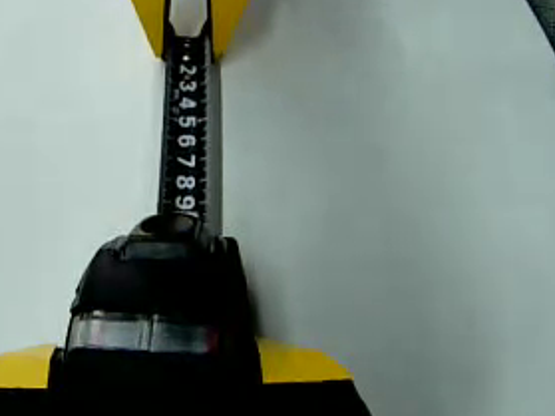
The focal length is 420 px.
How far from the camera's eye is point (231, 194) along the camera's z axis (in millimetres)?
184

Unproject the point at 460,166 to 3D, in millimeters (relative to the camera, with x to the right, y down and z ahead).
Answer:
(94, -17, 202)

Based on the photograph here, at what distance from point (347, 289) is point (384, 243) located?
27 mm

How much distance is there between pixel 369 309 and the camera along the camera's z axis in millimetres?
173

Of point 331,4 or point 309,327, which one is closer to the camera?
point 309,327

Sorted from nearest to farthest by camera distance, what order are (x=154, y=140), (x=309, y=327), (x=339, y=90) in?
(x=309, y=327) → (x=154, y=140) → (x=339, y=90)

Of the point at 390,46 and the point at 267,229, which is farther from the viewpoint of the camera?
the point at 390,46

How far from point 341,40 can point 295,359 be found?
178 mm

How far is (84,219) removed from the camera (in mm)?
172

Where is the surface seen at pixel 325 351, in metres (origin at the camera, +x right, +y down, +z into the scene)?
(0.021, 0.058, 0.165)

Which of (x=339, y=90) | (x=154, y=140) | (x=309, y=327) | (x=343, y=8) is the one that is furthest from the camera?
(x=343, y=8)

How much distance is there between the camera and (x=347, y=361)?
0.164 metres

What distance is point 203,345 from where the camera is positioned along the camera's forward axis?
87 mm

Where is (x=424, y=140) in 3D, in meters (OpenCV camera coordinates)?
(0.076, -0.031, 0.205)

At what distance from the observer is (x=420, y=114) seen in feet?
0.690

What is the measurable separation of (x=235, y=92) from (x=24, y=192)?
0.372 ft

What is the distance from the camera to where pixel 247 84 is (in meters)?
0.206

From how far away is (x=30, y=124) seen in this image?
18.4cm

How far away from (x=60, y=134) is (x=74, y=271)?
0.070 m

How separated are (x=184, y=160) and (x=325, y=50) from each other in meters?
0.100

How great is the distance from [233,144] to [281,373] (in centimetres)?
11.9

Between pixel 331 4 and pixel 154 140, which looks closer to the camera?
pixel 154 140

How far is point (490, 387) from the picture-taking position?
0.542ft
